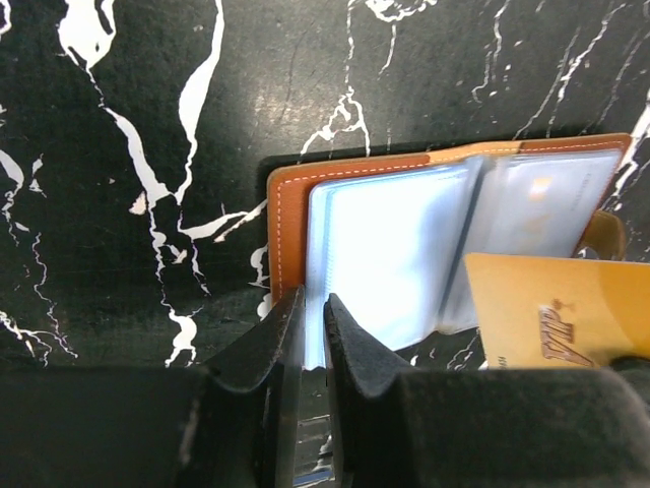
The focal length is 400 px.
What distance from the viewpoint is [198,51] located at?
102mm

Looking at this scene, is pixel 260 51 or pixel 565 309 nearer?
pixel 260 51

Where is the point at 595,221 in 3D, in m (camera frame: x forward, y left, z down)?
(0.190, -0.134, -0.012)

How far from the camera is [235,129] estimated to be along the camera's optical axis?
117 mm

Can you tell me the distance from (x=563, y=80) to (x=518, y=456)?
16.1 centimetres

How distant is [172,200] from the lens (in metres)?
0.12

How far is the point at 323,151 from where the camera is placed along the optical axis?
13.1cm

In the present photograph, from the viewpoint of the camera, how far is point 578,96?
154 mm

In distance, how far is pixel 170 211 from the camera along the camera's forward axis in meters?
0.12

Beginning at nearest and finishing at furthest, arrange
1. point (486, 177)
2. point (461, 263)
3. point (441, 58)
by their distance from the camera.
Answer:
point (441, 58) → point (486, 177) → point (461, 263)

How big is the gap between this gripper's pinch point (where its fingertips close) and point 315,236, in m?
0.03

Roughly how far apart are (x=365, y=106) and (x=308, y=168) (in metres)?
0.03

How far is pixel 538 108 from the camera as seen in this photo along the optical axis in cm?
15.1

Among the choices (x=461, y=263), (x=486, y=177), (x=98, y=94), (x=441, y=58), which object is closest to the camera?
(x=98, y=94)

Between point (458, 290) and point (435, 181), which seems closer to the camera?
point (435, 181)

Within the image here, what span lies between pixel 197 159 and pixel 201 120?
0.038 feet

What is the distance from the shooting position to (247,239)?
14.1cm

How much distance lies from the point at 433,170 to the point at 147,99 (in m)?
0.09

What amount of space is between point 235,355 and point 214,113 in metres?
0.07

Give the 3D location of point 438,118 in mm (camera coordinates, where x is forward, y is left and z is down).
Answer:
(138, -42, -45)

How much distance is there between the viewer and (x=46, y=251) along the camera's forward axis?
11.9 centimetres

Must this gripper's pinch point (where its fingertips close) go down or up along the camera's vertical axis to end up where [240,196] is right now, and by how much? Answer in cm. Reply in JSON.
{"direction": "up", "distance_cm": 3.5}

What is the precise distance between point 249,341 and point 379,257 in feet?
0.24

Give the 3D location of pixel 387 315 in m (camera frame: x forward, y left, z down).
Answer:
(0.175, -0.031, 0.030)

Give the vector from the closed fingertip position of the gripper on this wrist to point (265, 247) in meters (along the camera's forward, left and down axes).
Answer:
(-0.004, 0.017, -0.019)

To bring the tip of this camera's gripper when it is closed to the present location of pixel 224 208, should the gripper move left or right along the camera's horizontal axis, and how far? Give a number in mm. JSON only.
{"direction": "left", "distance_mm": 29}
